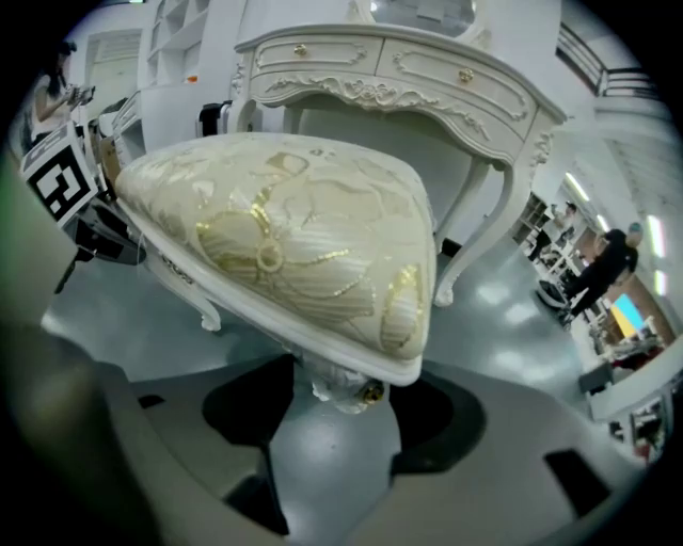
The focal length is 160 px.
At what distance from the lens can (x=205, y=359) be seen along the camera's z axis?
1.088ft

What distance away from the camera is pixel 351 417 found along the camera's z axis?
0.34m

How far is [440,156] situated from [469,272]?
2.061ft

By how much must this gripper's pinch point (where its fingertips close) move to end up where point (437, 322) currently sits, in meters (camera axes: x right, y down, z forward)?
(0.359, 0.123, 0.449)

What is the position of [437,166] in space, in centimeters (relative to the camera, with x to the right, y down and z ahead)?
(43.2, -51.7, 60.9)

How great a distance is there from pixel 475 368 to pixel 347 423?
0.51 m

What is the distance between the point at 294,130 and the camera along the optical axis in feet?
2.09

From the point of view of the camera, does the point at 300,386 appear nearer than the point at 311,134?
Yes

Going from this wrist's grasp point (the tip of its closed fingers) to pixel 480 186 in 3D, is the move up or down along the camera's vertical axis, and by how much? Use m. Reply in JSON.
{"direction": "up", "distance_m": 0.450}

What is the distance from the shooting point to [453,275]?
1.684 ft

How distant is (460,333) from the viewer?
546 mm

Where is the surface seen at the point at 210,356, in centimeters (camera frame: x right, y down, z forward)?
(-37.2, 22.2, 34.2)

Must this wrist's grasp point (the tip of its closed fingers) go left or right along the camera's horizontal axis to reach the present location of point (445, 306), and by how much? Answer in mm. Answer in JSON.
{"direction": "right", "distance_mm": 429}

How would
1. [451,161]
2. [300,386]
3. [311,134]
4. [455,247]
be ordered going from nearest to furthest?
[300,386] → [451,161] → [311,134] → [455,247]

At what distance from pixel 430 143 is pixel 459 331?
82.1 cm

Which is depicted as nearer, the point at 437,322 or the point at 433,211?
the point at 437,322

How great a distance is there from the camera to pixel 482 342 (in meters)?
0.54

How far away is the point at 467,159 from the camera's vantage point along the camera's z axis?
0.53 meters

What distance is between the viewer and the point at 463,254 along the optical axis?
1.486 ft

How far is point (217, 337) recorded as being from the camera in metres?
0.37

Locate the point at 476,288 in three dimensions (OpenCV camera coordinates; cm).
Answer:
(70.1, 6.3, 71.8)

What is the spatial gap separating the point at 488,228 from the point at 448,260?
538 mm

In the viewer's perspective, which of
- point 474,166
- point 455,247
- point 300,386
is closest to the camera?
point 300,386

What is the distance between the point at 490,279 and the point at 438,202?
59.2 centimetres

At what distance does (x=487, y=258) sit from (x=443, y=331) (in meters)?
0.83

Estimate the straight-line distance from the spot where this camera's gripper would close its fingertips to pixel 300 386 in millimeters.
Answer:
360

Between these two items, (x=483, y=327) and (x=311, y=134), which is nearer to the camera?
(x=483, y=327)
